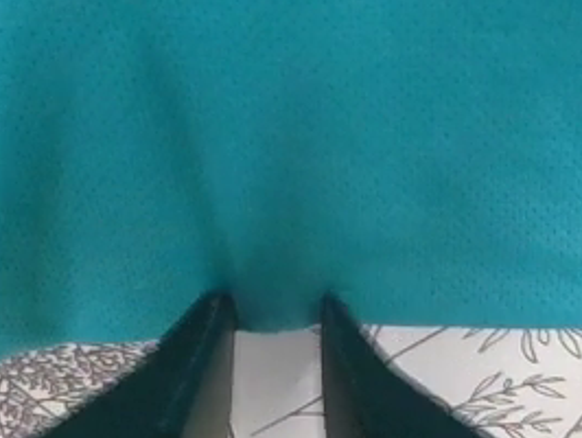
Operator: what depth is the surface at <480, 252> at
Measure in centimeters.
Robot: 13.8 centimeters
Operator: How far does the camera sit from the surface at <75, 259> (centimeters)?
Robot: 13.8 centimeters
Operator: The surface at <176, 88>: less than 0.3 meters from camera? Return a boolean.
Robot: True
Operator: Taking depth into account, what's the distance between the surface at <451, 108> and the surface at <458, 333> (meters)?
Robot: 0.049 meters
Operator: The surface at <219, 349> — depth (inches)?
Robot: 4.8 inches
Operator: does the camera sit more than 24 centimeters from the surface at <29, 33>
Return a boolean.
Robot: False
